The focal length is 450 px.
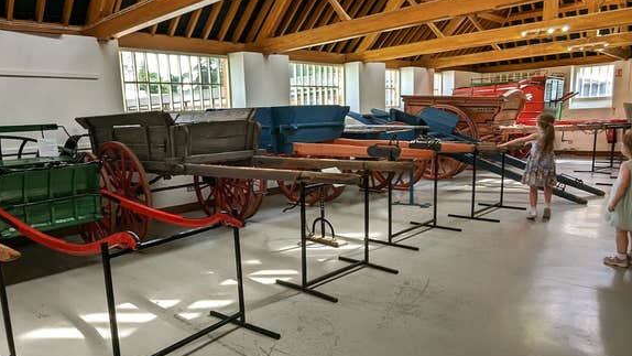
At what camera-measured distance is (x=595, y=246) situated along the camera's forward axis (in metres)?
4.81

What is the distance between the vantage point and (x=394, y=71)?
13.9 meters

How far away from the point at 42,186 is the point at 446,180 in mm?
7736

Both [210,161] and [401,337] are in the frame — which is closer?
[401,337]

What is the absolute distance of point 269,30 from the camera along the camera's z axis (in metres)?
8.82

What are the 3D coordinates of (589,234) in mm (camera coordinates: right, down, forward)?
(2960, 627, 5285)

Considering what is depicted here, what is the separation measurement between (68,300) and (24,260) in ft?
5.22

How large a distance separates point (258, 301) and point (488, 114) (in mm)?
7333

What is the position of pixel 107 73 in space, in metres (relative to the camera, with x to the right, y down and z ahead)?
(-3.00, -1.50, 6.31)

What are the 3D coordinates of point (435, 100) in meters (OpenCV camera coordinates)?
(2.31, -1.50, 9.37)

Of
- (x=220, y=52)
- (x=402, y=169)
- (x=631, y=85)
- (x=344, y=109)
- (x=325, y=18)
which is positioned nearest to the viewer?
(x=402, y=169)

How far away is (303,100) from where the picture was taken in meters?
10.9

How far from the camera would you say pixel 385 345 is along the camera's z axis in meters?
2.71

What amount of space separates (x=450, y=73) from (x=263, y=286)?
554 inches

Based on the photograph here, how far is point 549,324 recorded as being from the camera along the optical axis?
3.02 meters

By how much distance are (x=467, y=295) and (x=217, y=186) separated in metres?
3.40

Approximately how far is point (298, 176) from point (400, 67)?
1139 cm

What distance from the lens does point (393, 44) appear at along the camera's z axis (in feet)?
42.4

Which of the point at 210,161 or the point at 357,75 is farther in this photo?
the point at 357,75

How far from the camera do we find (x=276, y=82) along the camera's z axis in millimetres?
9289

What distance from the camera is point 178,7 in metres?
5.27

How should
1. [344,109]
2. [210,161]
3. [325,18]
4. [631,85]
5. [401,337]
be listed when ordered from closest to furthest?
1. [401,337]
2. [210,161]
3. [344,109]
4. [325,18]
5. [631,85]

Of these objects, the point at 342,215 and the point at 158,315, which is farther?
the point at 342,215
